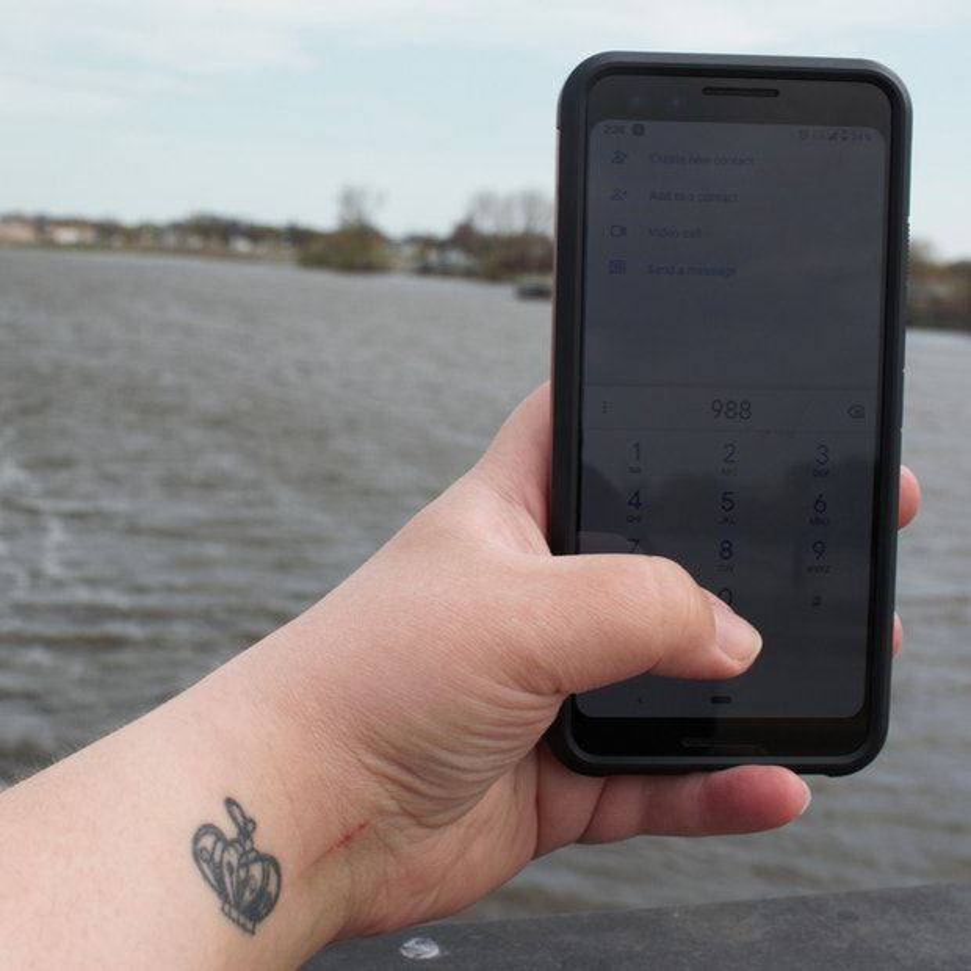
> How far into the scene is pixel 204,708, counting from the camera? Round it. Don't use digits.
thirty-nine centimetres
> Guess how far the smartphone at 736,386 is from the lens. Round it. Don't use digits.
forty-seven centimetres
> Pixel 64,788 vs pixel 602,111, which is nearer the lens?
pixel 64,788
